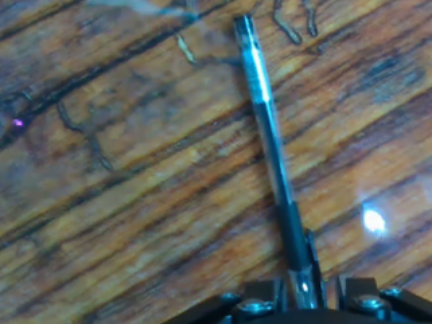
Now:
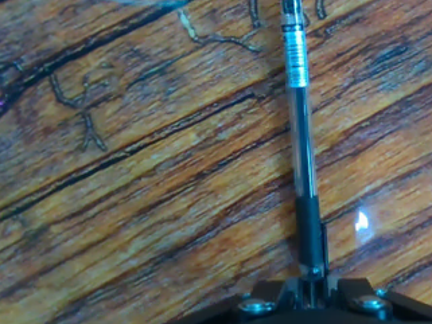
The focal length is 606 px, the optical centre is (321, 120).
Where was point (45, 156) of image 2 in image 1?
[55, 179]
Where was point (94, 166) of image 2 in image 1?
[102, 186]
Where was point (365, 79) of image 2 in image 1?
[358, 92]
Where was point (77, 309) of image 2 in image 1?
[90, 322]
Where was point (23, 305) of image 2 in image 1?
[42, 321]
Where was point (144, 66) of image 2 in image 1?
[146, 90]
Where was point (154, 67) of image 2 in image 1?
[155, 91]
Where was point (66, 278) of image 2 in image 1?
[79, 293]
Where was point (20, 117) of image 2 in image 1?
[31, 143]
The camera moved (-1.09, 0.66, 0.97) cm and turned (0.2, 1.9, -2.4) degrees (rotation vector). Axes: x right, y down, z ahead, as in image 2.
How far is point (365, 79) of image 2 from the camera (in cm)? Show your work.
In image 1: (358, 92)
Lens distortion: small
With the camera's turn undone = (358, 92) rotated by (-0.2, -1.9, 2.4) degrees = (339, 95)
Shift in x = 339 - 365 = -26 px
Pixels from centre = 339 - 321 = 18 px
Depth = (focal length · move right - pixels from centre · move ahead) / shift = (606 · (-1.09) - 18 · 0.97) / (-26) = (-660.54 - 17.46) / (-26) = -678 / (-26) = 26.1 cm
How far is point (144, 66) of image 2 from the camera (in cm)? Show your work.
In image 1: (146, 90)
Lens distortion: small
With the camera's turn undone = (146, 90) rotated by (-0.2, -1.9, 2.4) degrees = (125, 84)
Shift in x = 125 - 144 = -19 px
Pixels from centre = 125 - 321 = -196 px
Depth = (focal length · move right - pixels from centre · move ahead) / shift = (606 · (-1.09) - (-196) · 0.97) / (-19) = (-660.54 - (-190.12)) / (-19) = -470.42 / (-19) = 24.8 cm
